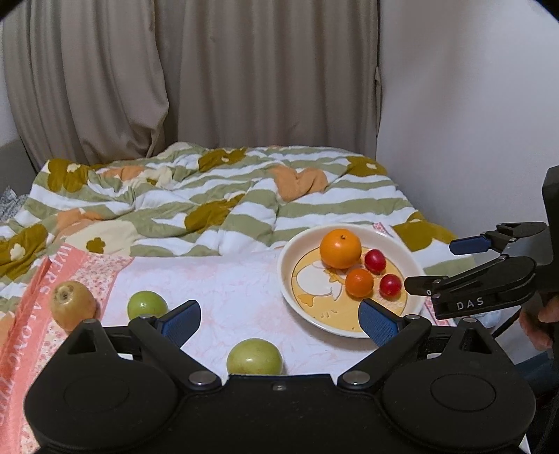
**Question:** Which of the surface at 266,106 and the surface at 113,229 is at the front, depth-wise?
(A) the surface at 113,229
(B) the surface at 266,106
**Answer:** (A)

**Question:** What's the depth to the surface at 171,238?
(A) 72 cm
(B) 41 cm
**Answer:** (A)

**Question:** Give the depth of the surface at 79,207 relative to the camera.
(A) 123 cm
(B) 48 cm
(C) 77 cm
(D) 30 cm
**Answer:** (C)

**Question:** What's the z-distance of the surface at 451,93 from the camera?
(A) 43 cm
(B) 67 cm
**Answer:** (B)

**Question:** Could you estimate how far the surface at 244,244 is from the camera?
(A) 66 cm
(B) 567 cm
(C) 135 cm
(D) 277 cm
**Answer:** (A)

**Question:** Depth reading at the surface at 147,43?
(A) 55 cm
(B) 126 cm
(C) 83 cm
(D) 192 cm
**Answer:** (C)

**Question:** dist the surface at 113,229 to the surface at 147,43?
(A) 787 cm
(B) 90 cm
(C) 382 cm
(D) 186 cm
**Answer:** (B)

